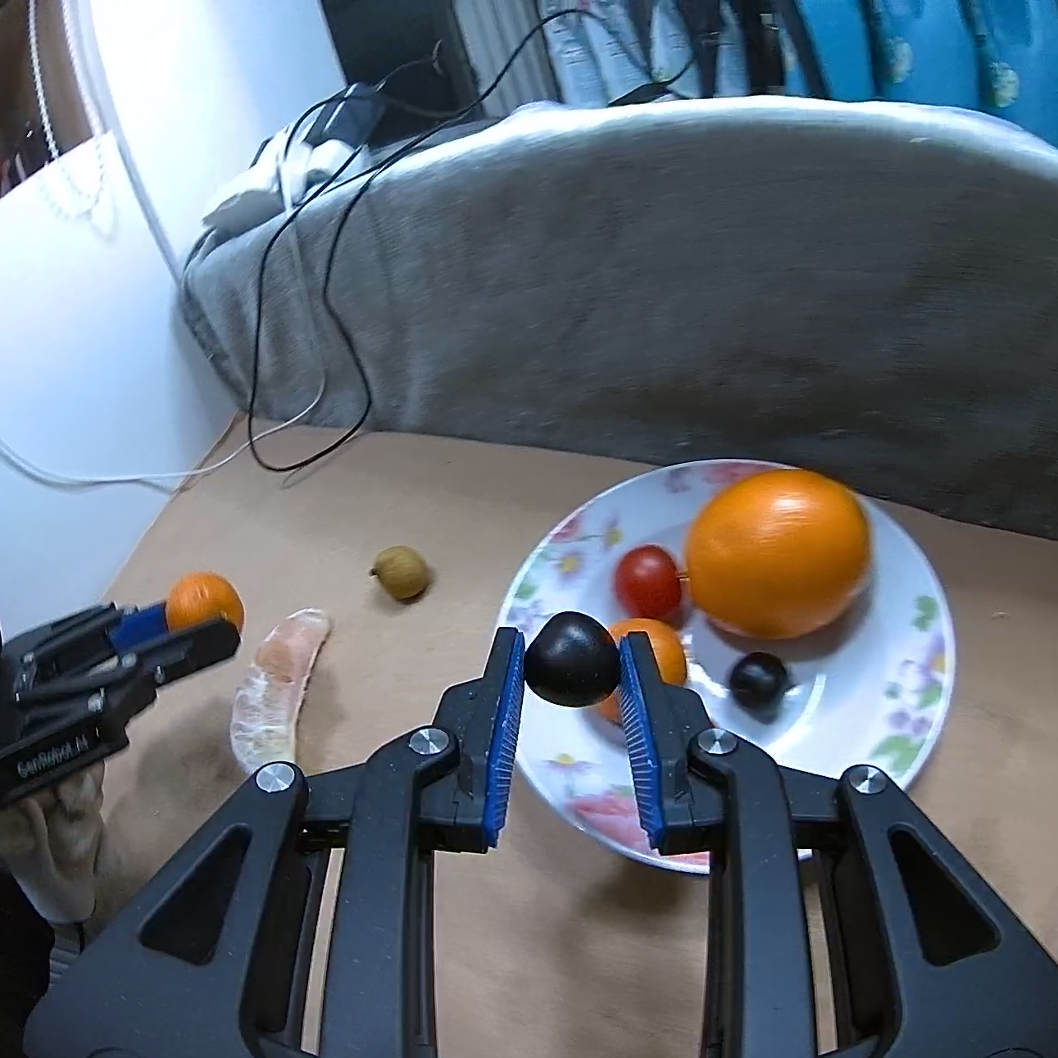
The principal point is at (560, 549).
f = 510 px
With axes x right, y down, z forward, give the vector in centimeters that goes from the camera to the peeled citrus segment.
-14.9, 8.8, 22.0
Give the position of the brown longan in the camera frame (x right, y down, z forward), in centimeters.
-8.4, 2.8, 24.7
